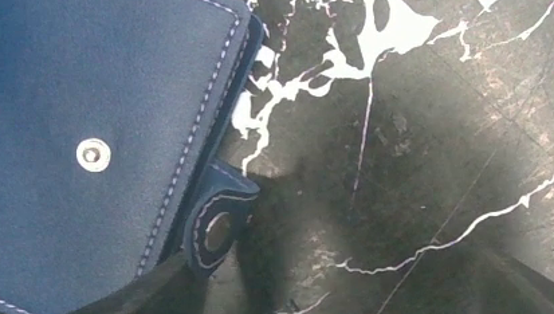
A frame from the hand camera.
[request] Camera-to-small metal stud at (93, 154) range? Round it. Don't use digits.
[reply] Sixteen centimetres.
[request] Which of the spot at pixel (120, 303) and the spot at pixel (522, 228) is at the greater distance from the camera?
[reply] The spot at pixel (522, 228).
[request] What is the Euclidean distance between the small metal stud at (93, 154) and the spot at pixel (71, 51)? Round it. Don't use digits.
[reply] Three centimetres.
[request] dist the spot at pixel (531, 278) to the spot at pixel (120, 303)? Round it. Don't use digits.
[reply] Eight centimetres.
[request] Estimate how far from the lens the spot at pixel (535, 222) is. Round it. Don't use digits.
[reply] Fifteen centimetres.
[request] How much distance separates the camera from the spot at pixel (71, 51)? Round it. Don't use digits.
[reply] Sixteen centimetres.
